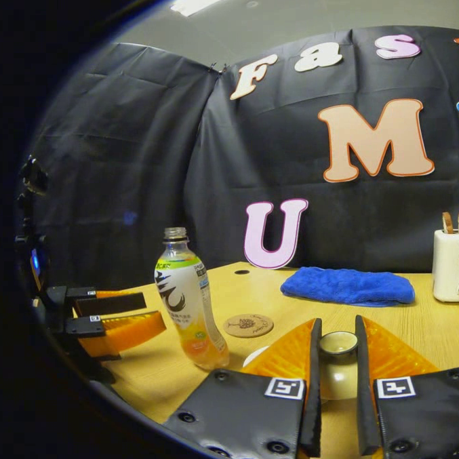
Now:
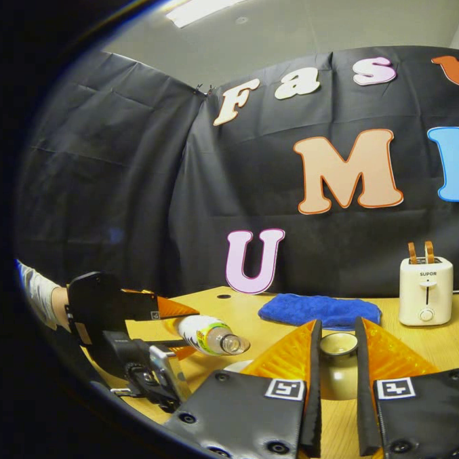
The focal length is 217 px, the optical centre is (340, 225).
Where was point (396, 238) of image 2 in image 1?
[427, 209]
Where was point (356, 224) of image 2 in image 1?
[385, 193]
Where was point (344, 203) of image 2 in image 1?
[373, 171]
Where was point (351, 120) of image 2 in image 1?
[377, 90]
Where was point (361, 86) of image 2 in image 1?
[385, 59]
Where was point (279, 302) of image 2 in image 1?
[303, 276]
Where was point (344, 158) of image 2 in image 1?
[372, 126]
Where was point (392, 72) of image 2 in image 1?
[416, 48]
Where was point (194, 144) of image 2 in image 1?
[210, 118]
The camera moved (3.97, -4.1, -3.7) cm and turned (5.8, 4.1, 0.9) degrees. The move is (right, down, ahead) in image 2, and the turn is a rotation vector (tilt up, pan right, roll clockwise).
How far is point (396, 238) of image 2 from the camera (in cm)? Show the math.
Match in image 1: (427, 209)
Lens distortion: too large to triangulate
Depth: about 68.5 cm
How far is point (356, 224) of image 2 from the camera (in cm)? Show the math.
Match in image 1: (385, 193)
Lens distortion: too large to triangulate
Depth: about 71.6 cm
